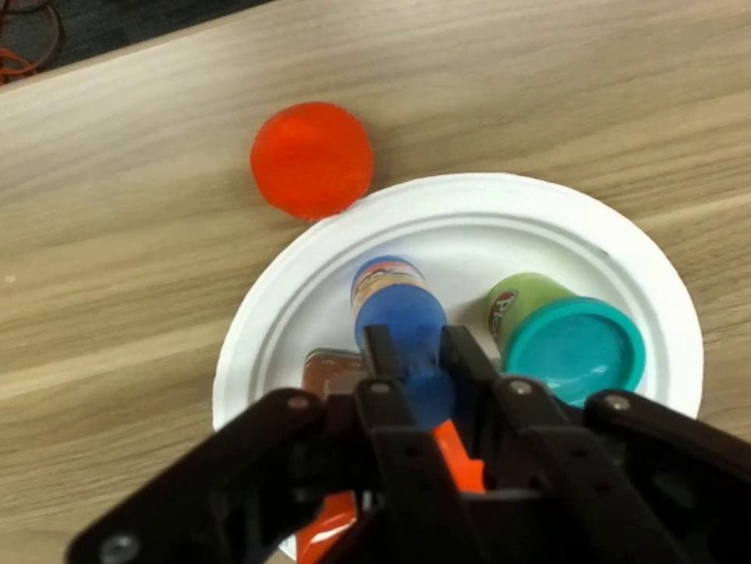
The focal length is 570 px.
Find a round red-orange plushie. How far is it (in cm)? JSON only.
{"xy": [309, 157], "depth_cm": 19.8}
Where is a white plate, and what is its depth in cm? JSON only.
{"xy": [483, 228], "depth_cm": 24.6}
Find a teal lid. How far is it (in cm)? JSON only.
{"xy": [577, 345], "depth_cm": 21.4}
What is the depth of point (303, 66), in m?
0.228
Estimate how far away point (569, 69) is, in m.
0.229
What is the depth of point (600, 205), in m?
0.232
